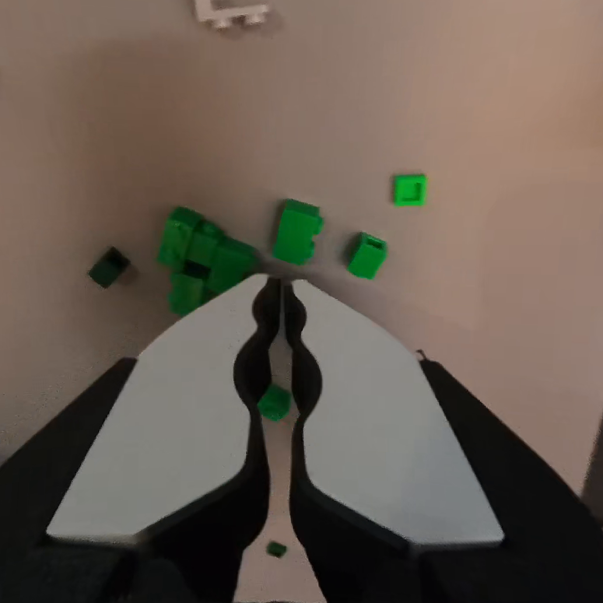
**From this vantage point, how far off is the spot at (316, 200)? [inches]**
5.4 inches

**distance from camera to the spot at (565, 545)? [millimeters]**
63 millimeters

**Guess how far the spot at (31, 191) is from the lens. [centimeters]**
14.5 centimeters

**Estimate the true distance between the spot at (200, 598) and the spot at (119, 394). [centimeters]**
21.5 centimeters

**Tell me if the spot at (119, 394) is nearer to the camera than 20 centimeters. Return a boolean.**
true

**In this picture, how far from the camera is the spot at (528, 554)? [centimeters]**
6.2 centimeters

